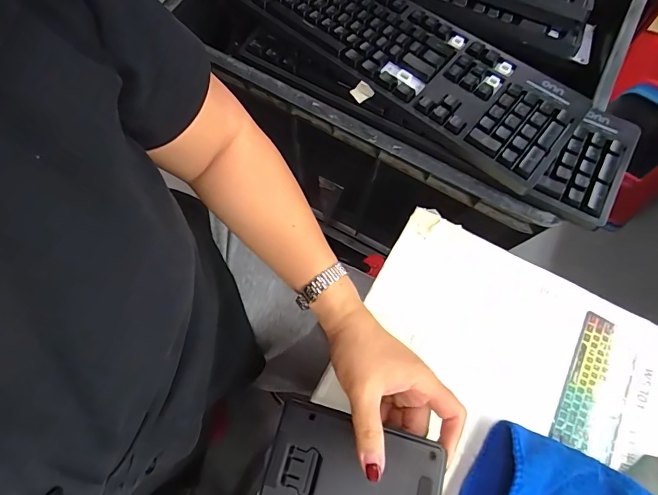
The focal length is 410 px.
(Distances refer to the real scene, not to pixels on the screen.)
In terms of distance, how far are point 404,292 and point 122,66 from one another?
350 millimetres

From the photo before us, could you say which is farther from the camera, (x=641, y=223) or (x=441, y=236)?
(x=641, y=223)

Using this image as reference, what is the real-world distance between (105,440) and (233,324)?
0.743 feet

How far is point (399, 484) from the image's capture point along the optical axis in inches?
15.47

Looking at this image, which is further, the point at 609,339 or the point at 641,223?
the point at 641,223

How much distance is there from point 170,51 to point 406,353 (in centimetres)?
29.4

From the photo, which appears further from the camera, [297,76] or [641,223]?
[641,223]

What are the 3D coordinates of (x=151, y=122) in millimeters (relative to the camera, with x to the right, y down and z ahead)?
(-117, -83, 263)

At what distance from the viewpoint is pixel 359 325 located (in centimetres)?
36.1

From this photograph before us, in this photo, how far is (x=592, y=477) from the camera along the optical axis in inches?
13.96

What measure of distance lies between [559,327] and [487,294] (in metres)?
0.074

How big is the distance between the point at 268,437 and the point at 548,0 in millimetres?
1088

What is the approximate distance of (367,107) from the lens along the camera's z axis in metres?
0.452

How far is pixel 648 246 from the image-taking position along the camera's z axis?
142.7 cm

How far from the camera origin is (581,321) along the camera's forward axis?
1.400 feet

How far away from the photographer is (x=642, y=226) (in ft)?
4.675

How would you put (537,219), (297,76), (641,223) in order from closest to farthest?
(537,219)
(297,76)
(641,223)

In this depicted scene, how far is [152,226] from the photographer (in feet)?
0.742

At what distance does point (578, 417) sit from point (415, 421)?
168 mm

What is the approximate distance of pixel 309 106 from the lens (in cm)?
45.7

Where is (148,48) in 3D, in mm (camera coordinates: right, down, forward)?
(-106, -117, 232)

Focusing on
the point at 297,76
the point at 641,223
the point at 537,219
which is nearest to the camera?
the point at 537,219

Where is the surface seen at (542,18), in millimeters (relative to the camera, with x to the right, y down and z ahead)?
(271, -290, 501)
